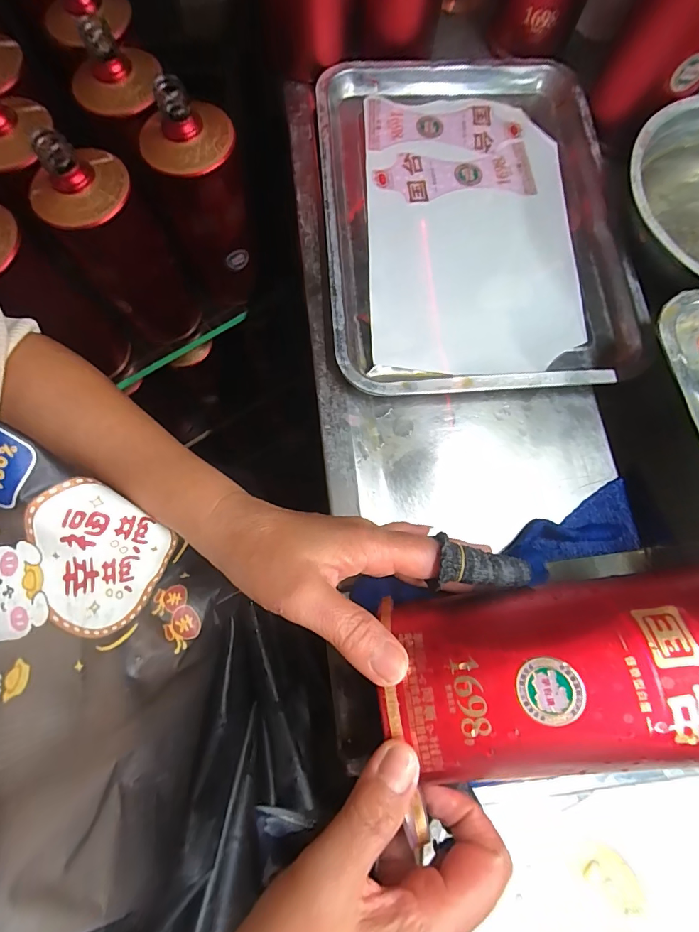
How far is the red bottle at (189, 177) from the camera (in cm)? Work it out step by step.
Edges: (177, 77), (214, 306)
Real size ≈ 23.3 cm
Size in pixels = √((214 − 177)² + (306 − 77)²) = 232 px
Focal length ≈ 410 px
Depth = focal length × real size ÷ size in pixels = 410 × 23.3 ÷ 232 = 41.2 cm
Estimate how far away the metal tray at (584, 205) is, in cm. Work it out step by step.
Edges: (330, 308), (647, 308)
Real size ≈ 28.0 cm
Size in pixels = 647 − 330 = 317 px
Depth = focal length × real size ÷ size in pixels = 410 × 28.0 ÷ 317 = 36.2 cm
